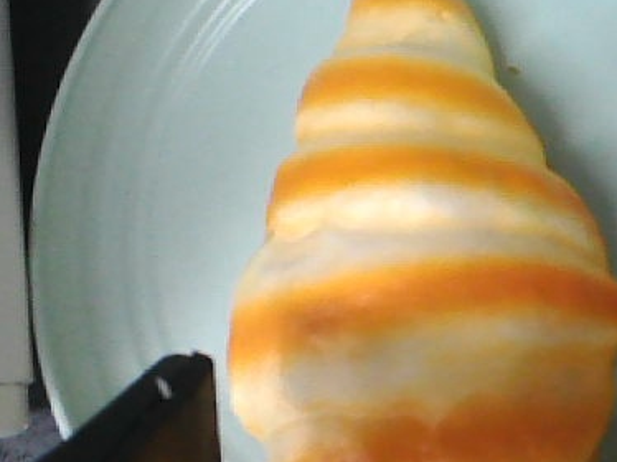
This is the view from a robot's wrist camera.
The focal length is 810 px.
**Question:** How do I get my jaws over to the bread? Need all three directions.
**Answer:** Estimate: 0.2 cm to the right, 0.3 cm up and 2.2 cm forward.

